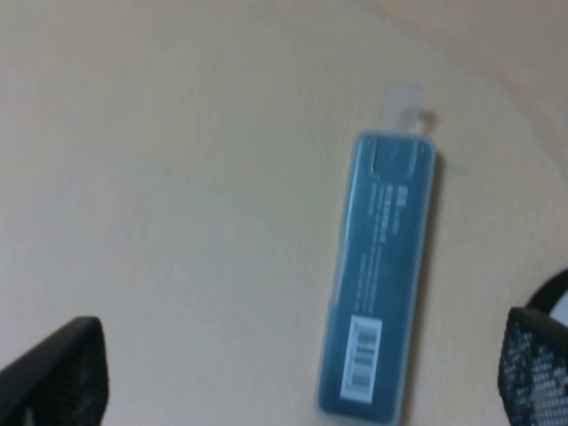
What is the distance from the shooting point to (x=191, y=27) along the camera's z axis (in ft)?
0.83

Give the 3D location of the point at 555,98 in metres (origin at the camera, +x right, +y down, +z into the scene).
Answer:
(0.111, -0.047, 0.225)

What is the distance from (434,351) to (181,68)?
166mm

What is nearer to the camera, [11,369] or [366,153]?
[11,369]

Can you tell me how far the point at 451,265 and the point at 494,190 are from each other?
0.04m

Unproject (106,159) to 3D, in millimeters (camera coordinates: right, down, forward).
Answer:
(-83, -25, 251)

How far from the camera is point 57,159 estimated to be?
0.26 m

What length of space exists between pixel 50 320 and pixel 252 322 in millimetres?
93

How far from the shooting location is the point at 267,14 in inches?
9.73

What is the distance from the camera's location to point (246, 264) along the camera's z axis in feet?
0.78

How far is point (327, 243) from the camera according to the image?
233mm

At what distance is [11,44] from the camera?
0.27 m

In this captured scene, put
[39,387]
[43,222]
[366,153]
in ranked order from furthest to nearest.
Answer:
[43,222], [366,153], [39,387]

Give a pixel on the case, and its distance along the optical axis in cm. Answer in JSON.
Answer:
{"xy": [377, 323], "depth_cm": 21.0}

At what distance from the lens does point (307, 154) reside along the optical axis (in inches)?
9.34

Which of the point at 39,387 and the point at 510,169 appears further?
the point at 510,169

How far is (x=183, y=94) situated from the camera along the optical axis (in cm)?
24.9

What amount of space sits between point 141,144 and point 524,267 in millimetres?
174
